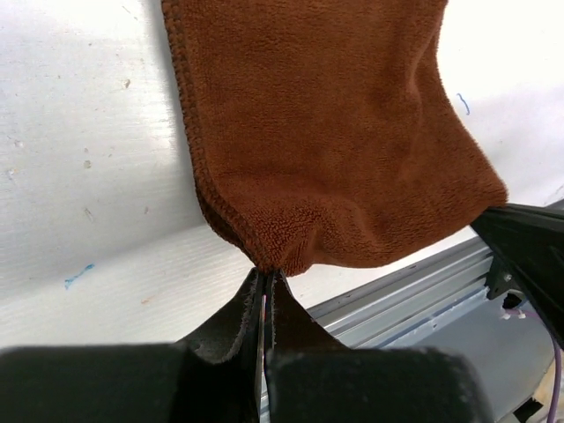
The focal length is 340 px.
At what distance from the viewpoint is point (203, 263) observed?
0.188 meters

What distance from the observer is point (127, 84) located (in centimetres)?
13.4

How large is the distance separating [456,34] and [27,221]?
249 millimetres

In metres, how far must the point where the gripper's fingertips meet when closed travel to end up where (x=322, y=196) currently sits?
0.046

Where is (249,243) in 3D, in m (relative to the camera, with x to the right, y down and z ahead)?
(-0.016, 0.012, 0.141)

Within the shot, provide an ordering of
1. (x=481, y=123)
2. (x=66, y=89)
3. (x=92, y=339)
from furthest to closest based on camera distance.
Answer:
(x=481, y=123) > (x=92, y=339) > (x=66, y=89)

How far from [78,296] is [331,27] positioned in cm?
17.3

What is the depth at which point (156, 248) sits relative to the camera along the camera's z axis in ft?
0.559

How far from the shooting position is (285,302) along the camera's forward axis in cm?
10.1

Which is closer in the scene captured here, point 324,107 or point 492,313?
point 324,107

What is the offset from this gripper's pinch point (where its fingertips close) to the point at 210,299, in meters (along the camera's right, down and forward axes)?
(-0.037, 0.025, 0.053)

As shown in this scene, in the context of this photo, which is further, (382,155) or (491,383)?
(491,383)

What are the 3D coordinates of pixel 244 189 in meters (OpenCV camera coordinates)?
(-0.020, -0.011, 0.158)

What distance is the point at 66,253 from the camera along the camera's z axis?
0.149 metres

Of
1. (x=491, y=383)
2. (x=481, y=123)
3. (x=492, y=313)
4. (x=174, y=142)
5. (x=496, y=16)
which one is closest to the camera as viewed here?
(x=174, y=142)

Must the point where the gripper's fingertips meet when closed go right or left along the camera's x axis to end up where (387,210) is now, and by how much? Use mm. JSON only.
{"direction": "right", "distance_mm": 60}

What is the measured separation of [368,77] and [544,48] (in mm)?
181

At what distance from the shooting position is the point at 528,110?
286 millimetres

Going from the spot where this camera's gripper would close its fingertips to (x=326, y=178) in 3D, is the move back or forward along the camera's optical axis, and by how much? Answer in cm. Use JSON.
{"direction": "forward", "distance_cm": 3.7}

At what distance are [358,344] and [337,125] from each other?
209mm

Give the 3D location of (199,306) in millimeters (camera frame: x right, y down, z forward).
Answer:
(-51, 53, 199)

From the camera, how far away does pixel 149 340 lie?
192 millimetres

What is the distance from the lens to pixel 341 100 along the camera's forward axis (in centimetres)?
17.9

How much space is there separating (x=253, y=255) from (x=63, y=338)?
10.7cm

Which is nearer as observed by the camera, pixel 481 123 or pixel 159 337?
pixel 159 337

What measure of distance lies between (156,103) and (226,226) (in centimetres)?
6.0

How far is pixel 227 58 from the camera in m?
0.144
